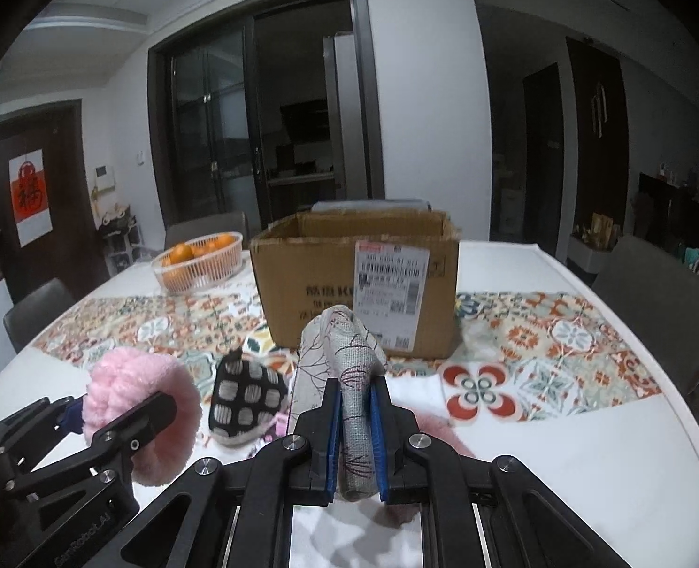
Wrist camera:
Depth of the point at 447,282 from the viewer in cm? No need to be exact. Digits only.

28

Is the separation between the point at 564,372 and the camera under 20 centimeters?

No.

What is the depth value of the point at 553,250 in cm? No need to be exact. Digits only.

240

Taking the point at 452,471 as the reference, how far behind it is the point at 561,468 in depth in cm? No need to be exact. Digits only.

11

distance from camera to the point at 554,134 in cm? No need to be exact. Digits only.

205

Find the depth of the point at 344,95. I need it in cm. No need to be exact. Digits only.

143

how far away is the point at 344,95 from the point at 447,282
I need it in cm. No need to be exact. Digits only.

159

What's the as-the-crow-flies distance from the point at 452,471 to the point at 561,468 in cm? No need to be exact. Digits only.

23

